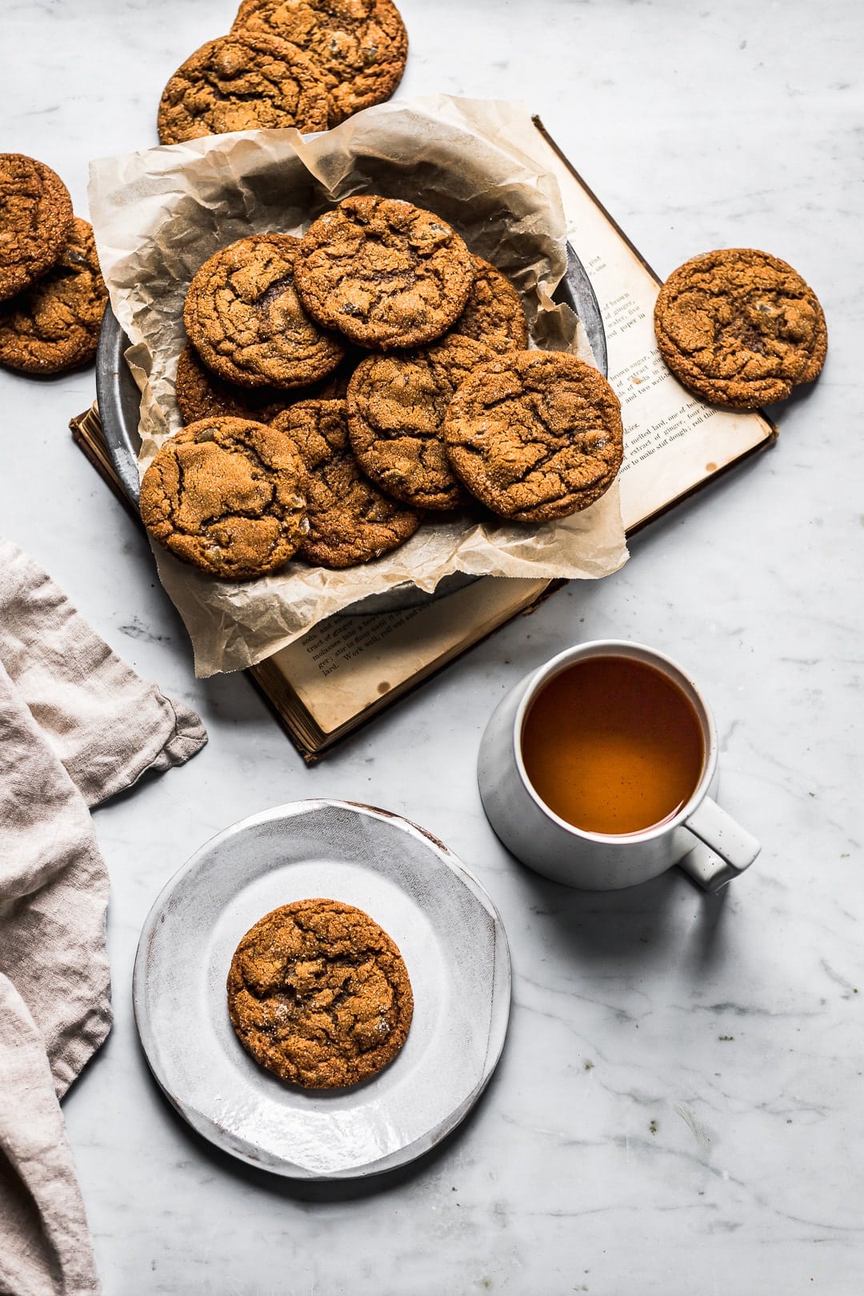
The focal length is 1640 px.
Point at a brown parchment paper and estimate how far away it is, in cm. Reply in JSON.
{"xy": [288, 198], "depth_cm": 72.6}
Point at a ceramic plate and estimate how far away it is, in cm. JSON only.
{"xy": [424, 941], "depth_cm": 70.0}
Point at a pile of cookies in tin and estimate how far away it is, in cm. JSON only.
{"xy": [367, 401], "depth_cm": 69.4}
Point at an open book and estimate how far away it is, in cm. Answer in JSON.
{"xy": [476, 610], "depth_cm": 72.8}
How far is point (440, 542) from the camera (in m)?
0.708
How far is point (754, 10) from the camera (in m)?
0.808
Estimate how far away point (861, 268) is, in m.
0.792
